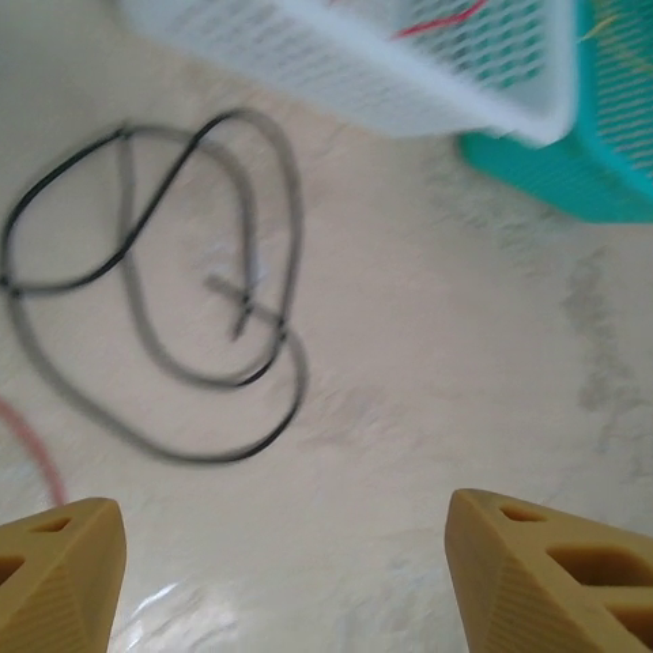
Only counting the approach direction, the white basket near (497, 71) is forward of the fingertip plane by 28 centimetres.
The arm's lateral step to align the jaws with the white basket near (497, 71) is 13 centimetres right.
